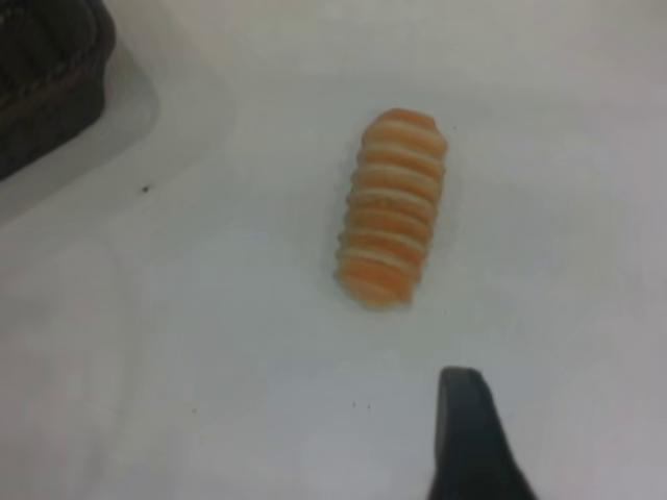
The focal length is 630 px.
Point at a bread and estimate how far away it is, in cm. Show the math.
Pixel: (394, 205)
Edges: (347, 200), (435, 218)
Size in the image = √((435 − 347)² + (218 − 200)²) = 90 px
True size ≈ 6.2 cm
Depth = focal length × true size ÷ size in the image = 630 × 6.2 ÷ 90 = 43.4 cm
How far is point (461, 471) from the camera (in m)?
0.088
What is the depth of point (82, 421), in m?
0.429
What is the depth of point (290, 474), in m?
0.408
